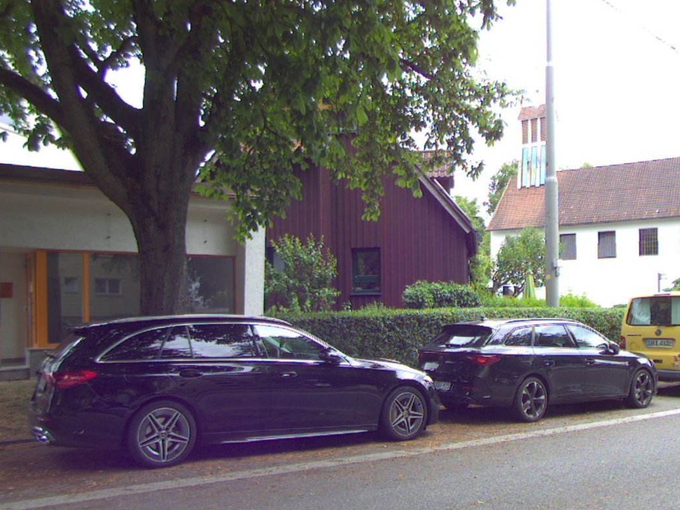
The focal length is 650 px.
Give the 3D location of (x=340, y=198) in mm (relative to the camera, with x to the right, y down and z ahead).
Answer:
(23, -1614, 19877)

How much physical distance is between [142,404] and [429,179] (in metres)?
14.1

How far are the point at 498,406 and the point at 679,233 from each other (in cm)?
4810

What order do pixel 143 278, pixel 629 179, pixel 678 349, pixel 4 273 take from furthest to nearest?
pixel 629 179, pixel 4 273, pixel 678 349, pixel 143 278

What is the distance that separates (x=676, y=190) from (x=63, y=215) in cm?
5131

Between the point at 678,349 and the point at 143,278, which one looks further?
the point at 678,349

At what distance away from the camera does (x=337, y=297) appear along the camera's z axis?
19.7 meters

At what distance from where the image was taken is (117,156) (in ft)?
31.4

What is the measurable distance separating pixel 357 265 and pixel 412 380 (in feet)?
40.2

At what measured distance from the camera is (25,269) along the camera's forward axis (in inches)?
560

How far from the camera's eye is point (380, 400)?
744 cm

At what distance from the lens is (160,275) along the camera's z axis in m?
9.21

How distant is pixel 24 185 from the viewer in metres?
12.8

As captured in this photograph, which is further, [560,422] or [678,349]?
[678,349]

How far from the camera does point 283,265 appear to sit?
17483 mm

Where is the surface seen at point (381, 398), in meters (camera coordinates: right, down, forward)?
(0.49, 1.63, 7.47)

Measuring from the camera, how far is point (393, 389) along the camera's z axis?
7493mm

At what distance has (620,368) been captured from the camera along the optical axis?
33.2 feet

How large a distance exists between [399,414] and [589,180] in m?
55.9

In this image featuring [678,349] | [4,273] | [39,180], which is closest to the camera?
[678,349]

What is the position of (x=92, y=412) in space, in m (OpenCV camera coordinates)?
(-2.28, 1.40, 5.94)

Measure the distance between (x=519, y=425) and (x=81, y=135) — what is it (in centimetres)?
681
